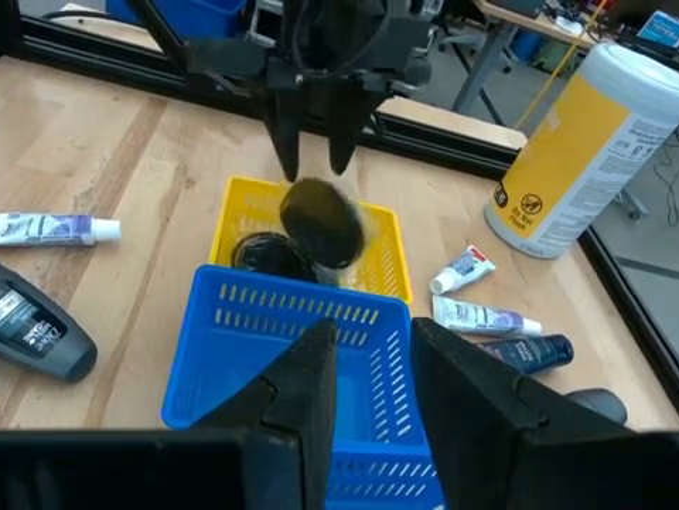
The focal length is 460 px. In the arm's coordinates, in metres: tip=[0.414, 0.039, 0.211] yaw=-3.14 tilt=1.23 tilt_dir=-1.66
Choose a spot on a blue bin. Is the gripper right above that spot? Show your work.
Blue bin: pixel (251, 309)
Where the gripper would land: below the picture
Error right in the picture ≈ -0.025 m
Error up in the picture ≈ 0.154 m
Picture right, in the arm's axes = (cos(yaw), sin(yaw)) = (cos(-3.14), sin(-3.14)) = (-1.000, -0.002)
Picture up, in the arm's axes = (-sin(yaw), cos(yaw)) = (0.002, -1.000)
Move = error right × picture right + error up × picture up = -0.025 × (-1.000, -0.002) + 0.154 × (0.002, -1.000) = (0.025, -0.154) m
Target = tip + move = (0.414, 0.039) + (0.025, -0.154) = (0.439, -0.115) m
Length of the move = √(0.025² + (-0.154)²) = 0.156 m
Lined up (within 0.02 m)? 0.156 ≥ 0.02, so no
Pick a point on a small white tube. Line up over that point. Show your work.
Small white tube: pixel (9, 228)
Where the gripper would land: below the picture
Error right in the picture ≈ -0.213 m
Error up in the picture ≈ 0.199 m
Picture right, in the arm's axes = (cos(yaw), sin(yaw)) = (cos(-3.14), sin(-3.14)) = (-1.000, -0.002)
Picture up, in the arm's axes = (-sin(yaw), cos(yaw)) = (0.002, -1.000)
Move = error right × picture right + error up × picture up = -0.213 × (-1.000, -0.002) + 0.199 × (0.002, -1.000) = (0.213, -0.199) m
Target = tip + move = (0.414, 0.039) + (0.213, -0.199) = (0.627, -0.160) m
Length of the move = √(0.213² + (-0.199)²) = 0.291 m
Lined up already (within 0.02 m)? 0.291 ≥ 0.02, so no
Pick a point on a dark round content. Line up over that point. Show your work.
Dark round content: pixel (320, 234)
Where the gripper would land: below the picture
Error right in the picture ≈ 0.012 m
Error up in the picture ≈ 0.186 m
Picture right, in the arm's axes = (cos(yaw), sin(yaw)) = (cos(-3.14), sin(-3.14)) = (-1.000, -0.002)
Picture up, in the arm's axes = (-sin(yaw), cos(yaw)) = (0.002, -1.000)
Move = error right × picture right + error up × picture up = 0.012 × (-1.000, -0.002) + 0.186 × (0.002, -1.000) = (-0.012, -0.186) m
Target = tip + move = (0.414, 0.039) + (-0.012, -0.186) = (0.402, -0.147) m
Length of the move = √((-0.012)² + (-0.186)²) = 0.186 m
Lined up already (within 0.02 m)? 0.186 ≥ 0.02, so no
